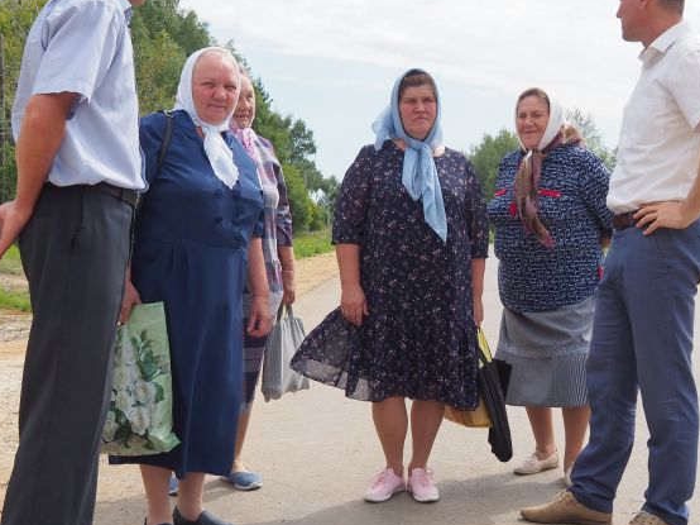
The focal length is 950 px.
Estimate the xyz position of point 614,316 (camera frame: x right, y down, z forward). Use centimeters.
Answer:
(119, 24, 420)

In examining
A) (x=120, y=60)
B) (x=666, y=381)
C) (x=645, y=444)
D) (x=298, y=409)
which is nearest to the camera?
(x=120, y=60)

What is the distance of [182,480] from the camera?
4.18 metres

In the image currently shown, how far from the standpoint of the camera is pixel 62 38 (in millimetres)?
3122

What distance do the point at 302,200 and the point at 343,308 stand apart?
6998 cm

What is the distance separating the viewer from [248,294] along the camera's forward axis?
4.83 metres

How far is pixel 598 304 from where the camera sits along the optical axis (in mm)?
4306

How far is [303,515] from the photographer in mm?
4513

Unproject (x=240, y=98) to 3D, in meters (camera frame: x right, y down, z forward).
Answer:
(-0.60, -0.91, 5.37)

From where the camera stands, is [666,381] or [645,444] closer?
[666,381]

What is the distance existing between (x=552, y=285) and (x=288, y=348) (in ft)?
4.83

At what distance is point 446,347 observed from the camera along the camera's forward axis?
471 centimetres

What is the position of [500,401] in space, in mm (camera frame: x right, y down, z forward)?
(765, 705, 4780)

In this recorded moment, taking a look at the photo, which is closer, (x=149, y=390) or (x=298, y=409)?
(x=149, y=390)

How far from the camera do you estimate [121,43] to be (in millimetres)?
3307

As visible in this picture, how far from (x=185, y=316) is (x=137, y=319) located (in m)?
0.23

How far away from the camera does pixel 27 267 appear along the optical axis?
325cm

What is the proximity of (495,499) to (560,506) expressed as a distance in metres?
0.52

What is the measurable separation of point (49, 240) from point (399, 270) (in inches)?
78.9

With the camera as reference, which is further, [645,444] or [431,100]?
[645,444]

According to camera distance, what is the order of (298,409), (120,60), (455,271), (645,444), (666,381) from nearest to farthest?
(120,60), (666,381), (455,271), (645,444), (298,409)

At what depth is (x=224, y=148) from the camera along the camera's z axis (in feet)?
14.1

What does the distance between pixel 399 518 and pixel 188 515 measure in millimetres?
974
